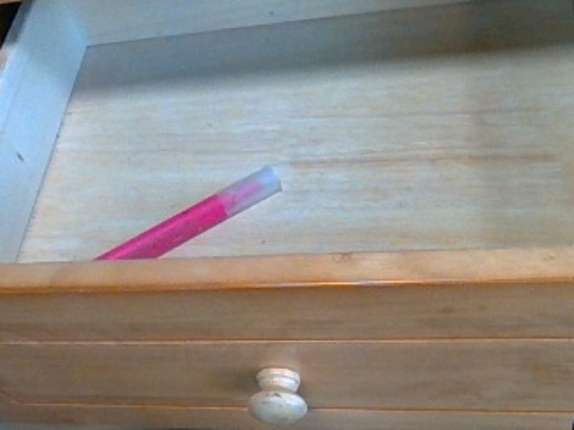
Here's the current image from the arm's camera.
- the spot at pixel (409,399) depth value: 308 millimetres.
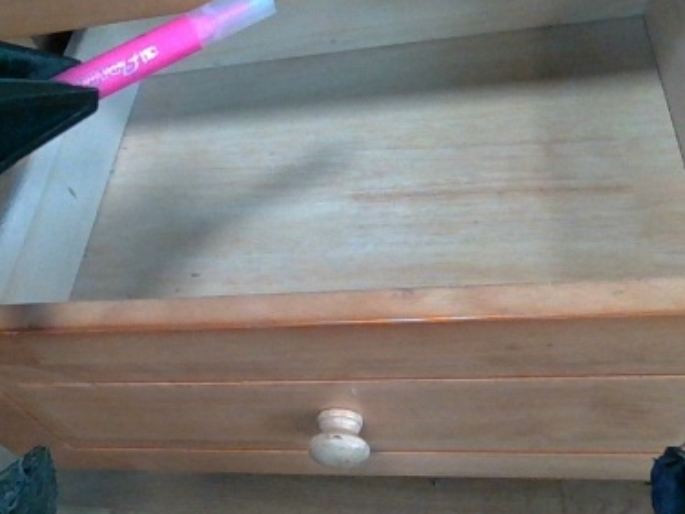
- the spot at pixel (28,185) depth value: 369 millimetres.
